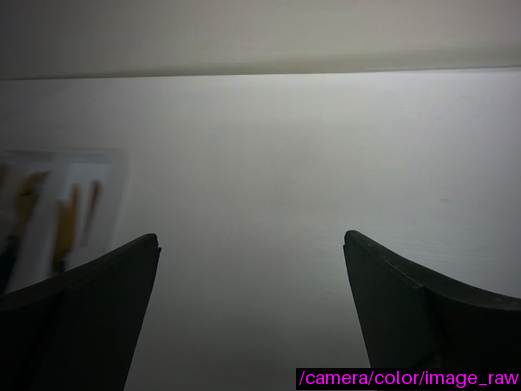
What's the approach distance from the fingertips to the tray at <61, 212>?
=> 202 millimetres
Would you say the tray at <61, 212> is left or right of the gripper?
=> Left
